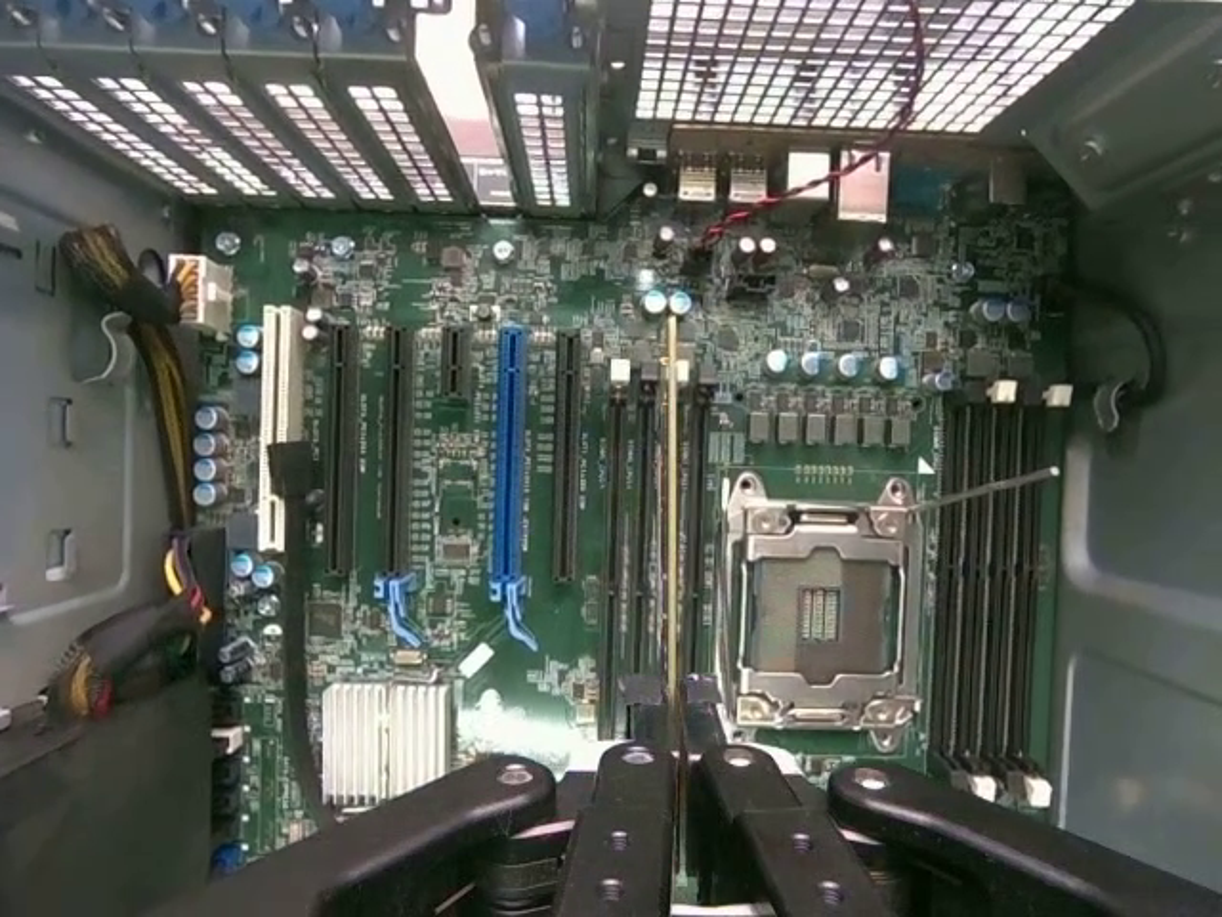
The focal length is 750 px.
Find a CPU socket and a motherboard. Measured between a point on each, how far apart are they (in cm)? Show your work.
CPU socket: at (821, 602), depth ≈ 27.8 cm
Motherboard: at (472, 371), depth ≈ 27.5 cm
Difference across the image ≈ 15.4 cm
Depth difference = 27.8 − 27.5 = 0.3 cm
Straight-line distance = √(difference across the image² + depth difference²) = √(15.4² + 0.3²) = 15.4 cm
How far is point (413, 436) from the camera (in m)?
0.276
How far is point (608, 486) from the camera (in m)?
0.277
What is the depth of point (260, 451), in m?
0.274
